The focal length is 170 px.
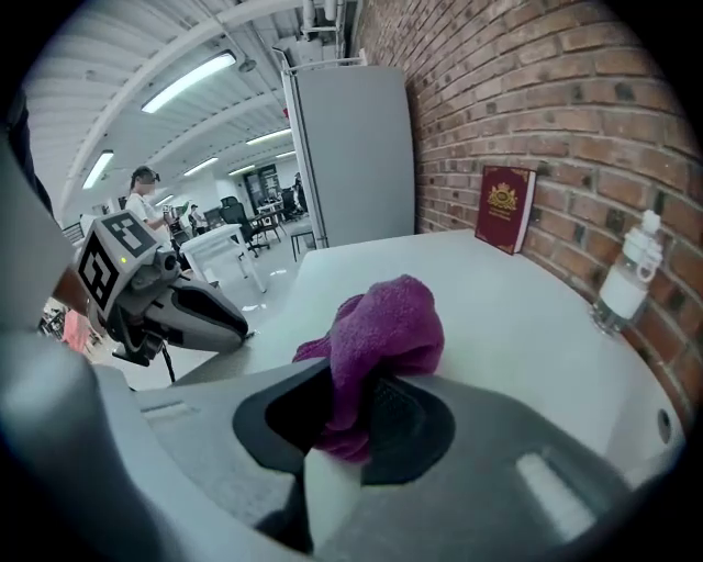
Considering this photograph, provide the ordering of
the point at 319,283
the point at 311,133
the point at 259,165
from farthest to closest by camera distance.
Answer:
the point at 259,165 > the point at 311,133 > the point at 319,283

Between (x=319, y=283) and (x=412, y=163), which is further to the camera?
(x=412, y=163)

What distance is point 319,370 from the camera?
0.269ft

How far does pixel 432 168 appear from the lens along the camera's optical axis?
0.659 meters

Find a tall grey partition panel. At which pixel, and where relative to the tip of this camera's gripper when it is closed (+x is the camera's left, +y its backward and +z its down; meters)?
(353,154), offset (-0.040, -0.558, -0.611)

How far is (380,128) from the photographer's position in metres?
0.611

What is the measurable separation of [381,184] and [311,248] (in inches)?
84.99

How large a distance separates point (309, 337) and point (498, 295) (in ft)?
1.091

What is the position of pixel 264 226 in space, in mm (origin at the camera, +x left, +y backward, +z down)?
(1724, -3223, -1026)

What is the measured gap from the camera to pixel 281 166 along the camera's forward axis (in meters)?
4.003

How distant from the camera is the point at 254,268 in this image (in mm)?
1660

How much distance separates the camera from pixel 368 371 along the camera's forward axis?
0.265 feet

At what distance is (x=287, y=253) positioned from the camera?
2782 millimetres

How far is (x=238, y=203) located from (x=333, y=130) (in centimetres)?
252.4

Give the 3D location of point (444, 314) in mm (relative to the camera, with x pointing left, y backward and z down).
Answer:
(-151, -231, 61)

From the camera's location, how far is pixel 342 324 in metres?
0.099

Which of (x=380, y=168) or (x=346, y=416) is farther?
(x=380, y=168)

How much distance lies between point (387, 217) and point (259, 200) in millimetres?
4890

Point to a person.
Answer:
[141,189]
